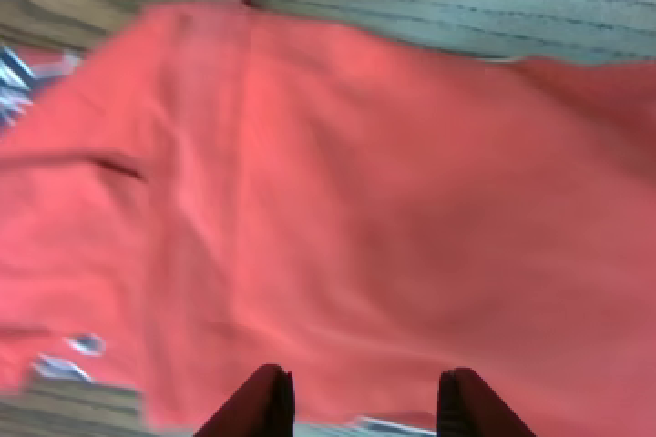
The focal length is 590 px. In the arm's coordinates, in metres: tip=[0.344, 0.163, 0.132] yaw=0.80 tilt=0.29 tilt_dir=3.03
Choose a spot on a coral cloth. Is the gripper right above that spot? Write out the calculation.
Coral cloth: pixel (308, 195)
Where the gripper would land: (430, 203)
Error right in the picture: about -0.047 m
Error up in the picture: about 0.001 m
Picture right, in the arm's axes = (cos(yaw), sin(yaw)) = (cos(0.80), sin(0.80)) = (0.697, 0.717)
Picture up, in the arm's axes = (-sin(yaw), cos(yaw)) = (-0.717, 0.697)
Move = error right * picture right + error up * picture up = -0.047 * (0.697, 0.717) + 0.001 * (-0.717, 0.697) = (-0.033, -0.033) m
Goal = tip + move = (0.344, 0.163) + (-0.033, -0.033) = (0.311, 0.130) m
Distance to move = sqrt((-0.033)^2 + (-0.033)^2) = 0.047 m
Lined up (within 0.02 m)? 0.047 >= 0.02, so no
